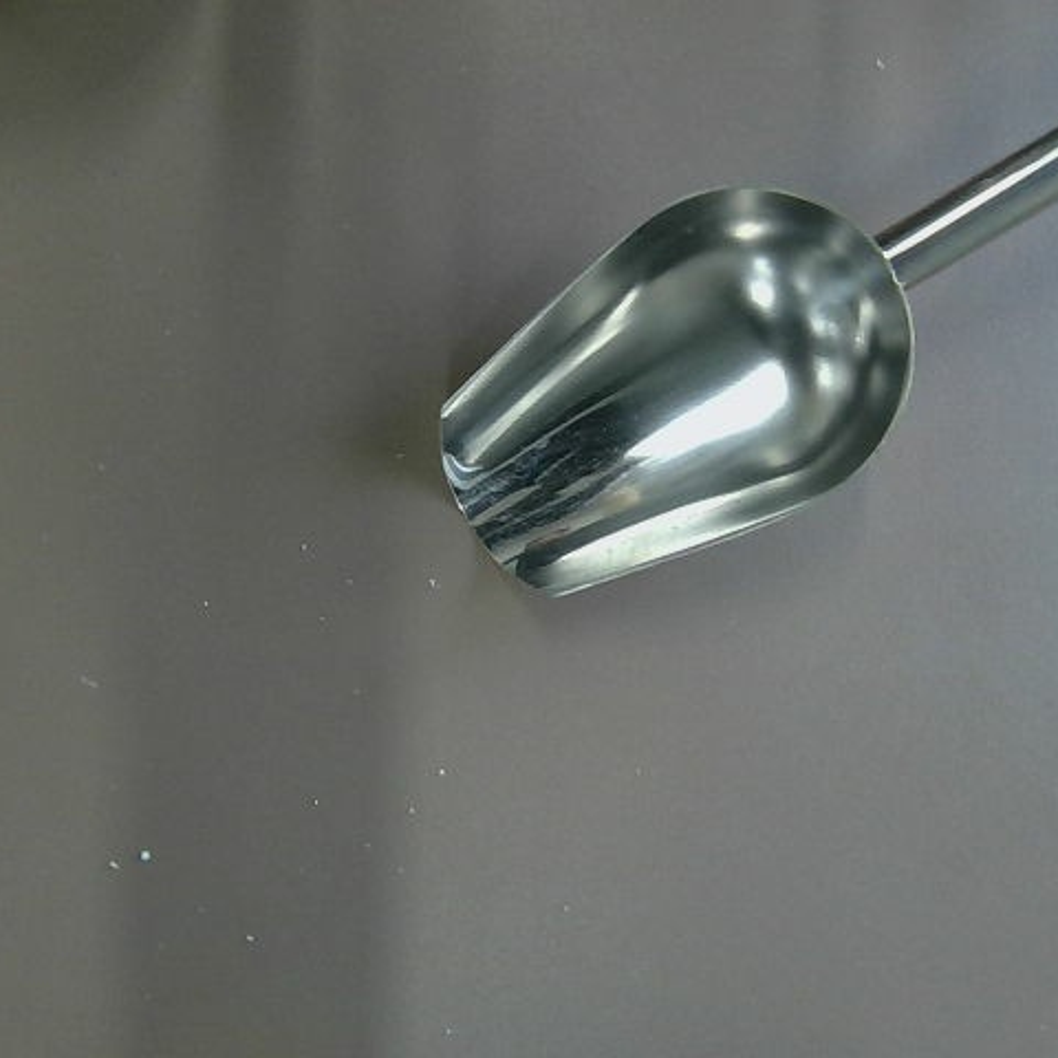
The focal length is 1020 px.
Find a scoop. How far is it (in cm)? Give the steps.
Location: (679, 452)
Opposite edges: (757, 189), (897, 409)
Span in pixels = √((897 − 757)² + (409 − 189)²) = 261 px
True span ≈ 7.6 cm
Depth = focal length × true span / span in pixels = 1020 × 7.6 / 261 = 29.7 cm
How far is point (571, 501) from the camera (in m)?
0.32
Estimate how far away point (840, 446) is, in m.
0.30
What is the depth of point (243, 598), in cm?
33.7
